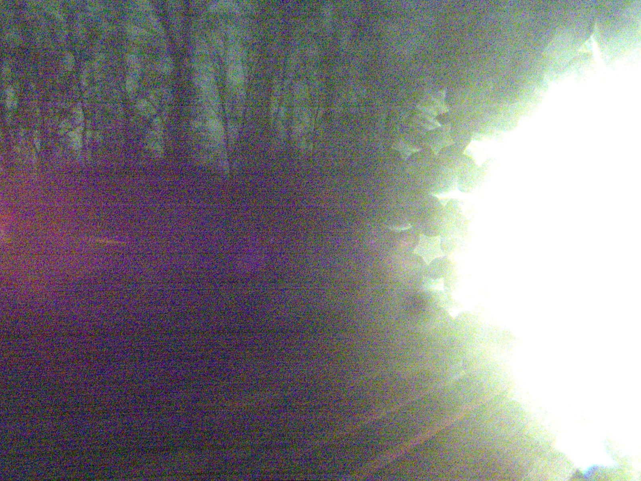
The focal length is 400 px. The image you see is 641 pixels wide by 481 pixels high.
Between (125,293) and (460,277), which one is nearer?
(125,293)

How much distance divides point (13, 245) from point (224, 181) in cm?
445

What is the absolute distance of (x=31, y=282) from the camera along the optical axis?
5.10 m

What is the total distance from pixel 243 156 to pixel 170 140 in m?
1.39

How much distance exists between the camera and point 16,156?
71.5 ft

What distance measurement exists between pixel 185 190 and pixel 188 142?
83 centimetres

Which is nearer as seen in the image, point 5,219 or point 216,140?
point 216,140

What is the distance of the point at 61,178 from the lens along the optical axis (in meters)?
6.66

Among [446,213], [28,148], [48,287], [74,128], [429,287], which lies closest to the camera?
[48,287]

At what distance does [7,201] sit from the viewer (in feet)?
23.5

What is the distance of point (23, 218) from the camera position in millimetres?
7220

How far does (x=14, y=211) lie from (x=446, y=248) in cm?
1210

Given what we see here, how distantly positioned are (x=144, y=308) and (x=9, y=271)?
3708 mm

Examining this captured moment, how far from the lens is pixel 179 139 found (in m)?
7.24

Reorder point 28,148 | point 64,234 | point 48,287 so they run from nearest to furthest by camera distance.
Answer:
1. point 48,287
2. point 64,234
3. point 28,148

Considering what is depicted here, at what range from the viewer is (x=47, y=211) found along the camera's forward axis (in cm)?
568

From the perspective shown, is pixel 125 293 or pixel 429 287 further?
pixel 429 287

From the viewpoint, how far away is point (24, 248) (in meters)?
7.78

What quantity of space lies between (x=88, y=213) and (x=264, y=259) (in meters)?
3.24

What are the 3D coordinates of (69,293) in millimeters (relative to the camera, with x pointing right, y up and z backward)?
(-3249, -661, -5008)

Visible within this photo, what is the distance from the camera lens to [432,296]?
34.5 feet

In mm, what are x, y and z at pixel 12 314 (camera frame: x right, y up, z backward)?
(-4468, -1028, -5561)

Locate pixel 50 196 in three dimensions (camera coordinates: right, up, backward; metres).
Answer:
(-4.04, 0.63, -5.75)
